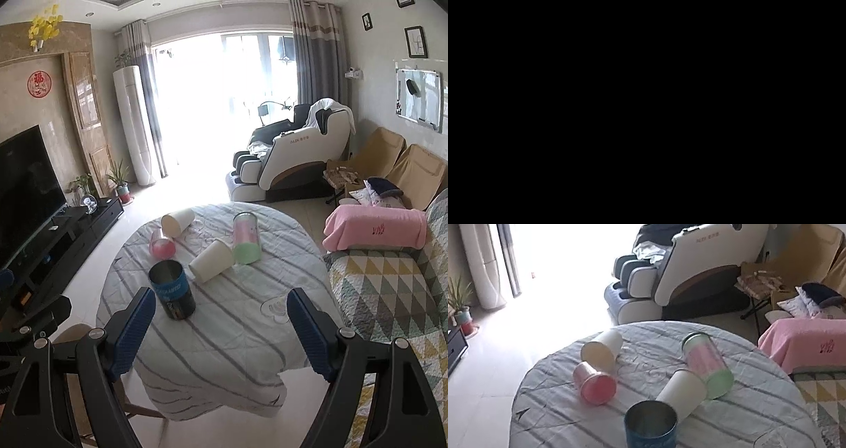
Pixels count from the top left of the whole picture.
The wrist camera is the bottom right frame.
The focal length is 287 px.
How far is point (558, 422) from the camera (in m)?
0.486
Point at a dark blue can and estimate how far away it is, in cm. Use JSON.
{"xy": [651, 442], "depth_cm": 32.6}
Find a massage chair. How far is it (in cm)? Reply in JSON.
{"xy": [697, 260], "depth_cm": 183.1}
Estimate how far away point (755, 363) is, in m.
0.576
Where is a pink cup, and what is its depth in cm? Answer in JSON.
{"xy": [595, 384], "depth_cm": 49.4}
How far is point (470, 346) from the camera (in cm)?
210.6
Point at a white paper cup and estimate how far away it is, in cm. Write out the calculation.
Position in the image: (681, 391)
Endpoints: (668, 380), (696, 407)
Apparent span = √((696 - 668)² + (407 - 380)²) = 39 px
Actual span ≈ 6.4 cm
Depth = focal length · actual span / apparent span = 287 · 6.4 / 39 = 47.1 cm
